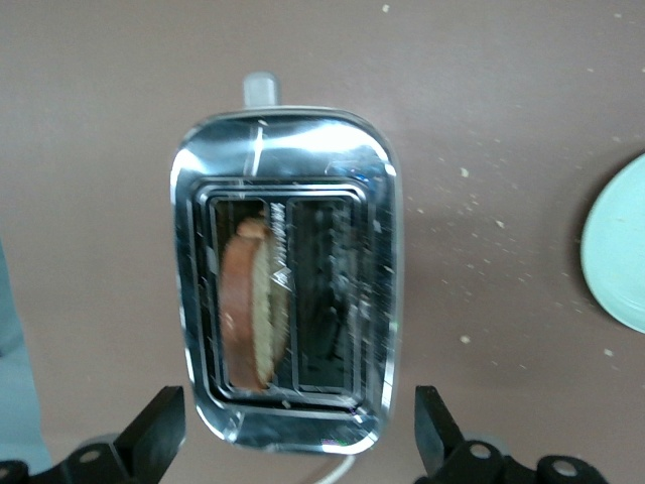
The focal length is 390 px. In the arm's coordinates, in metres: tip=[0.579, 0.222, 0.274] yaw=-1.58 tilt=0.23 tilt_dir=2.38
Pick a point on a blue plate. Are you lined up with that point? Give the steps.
Blue plate: pixel (612, 251)
Going straight down, the gripper lands at: (333, 303)
Offset right in the image ≈ 0.259 m
Offset up in the image ≈ -0.007 m (as if seen from straight overhead; perspective puts the point's pixel above the landing spot)
Image right, in the arm's axes = (cos(yaw), sin(yaw)) = (cos(-1.58), sin(-1.58)) = (-0.009, -1.000)
Image up, in the arm's axes = (-sin(yaw), cos(yaw)) = (1.000, -0.009)
Move = offset right × image right + offset up × image up = 0.259 × (-0.009, -1.000) + (-0.007) × (1.000, -0.009) = (-0.009, -0.259) m
Target = tip + move = (0.579, 0.222) + (-0.009, -0.259) = (0.570, -0.037) m
Distance to move = √((-0.009)² + (-0.259)²) = 0.259 m
Lined up (within 0.02 m)? 0.259 ≥ 0.02, so no
